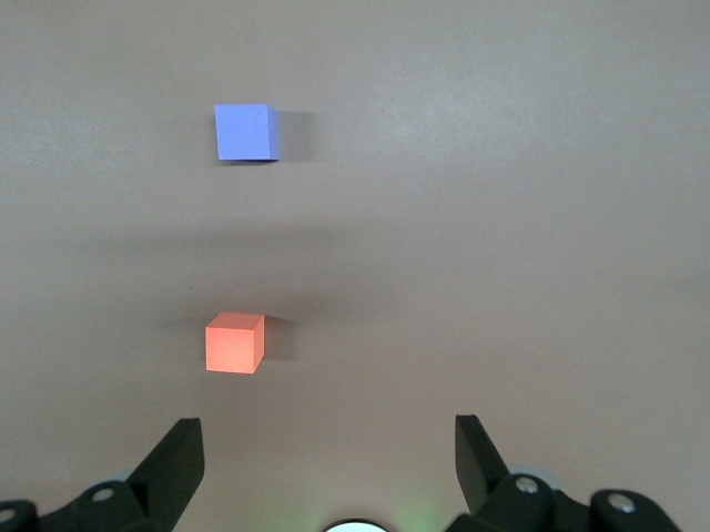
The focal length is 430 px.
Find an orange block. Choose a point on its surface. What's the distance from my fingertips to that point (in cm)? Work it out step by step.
Where the fingertips would meet: pixel (329, 424), depth ≈ 16.4 cm
Orange block: pixel (233, 335), depth ≈ 54.6 cm
Ahead = object depth - fingertip depth = 54.6 - 16.4 = 38.2 cm
Right of the fingertips ≈ -14.7 cm
Down from the fingertips ≈ 2.6 cm
Distance = √(ahead² + right² + down²) = √(38.2² + (-14.7)² + 2.6²) = 41.0 cm
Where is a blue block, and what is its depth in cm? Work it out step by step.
Pixel: (247, 126)
Edges: (247, 104), (247, 160)
Span in the image = 160 - 104 = 56 px
Real span ≈ 6.0 cm
Distance = focal length × real span / span in the image = 430 × 6.0 / 56 = 46.1 cm
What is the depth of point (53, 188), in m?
0.563
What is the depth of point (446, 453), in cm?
65.0
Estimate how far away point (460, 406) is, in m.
0.629
